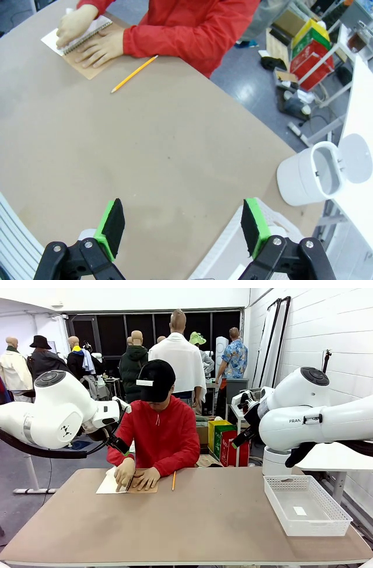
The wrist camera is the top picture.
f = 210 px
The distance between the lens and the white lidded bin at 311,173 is 39.2 cm.
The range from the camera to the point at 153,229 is 41.2 cm.
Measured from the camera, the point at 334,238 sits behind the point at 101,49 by 85.5 cm.
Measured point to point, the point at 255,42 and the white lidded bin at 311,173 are 211.1 cm apart.
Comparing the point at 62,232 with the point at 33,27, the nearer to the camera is the point at 62,232.
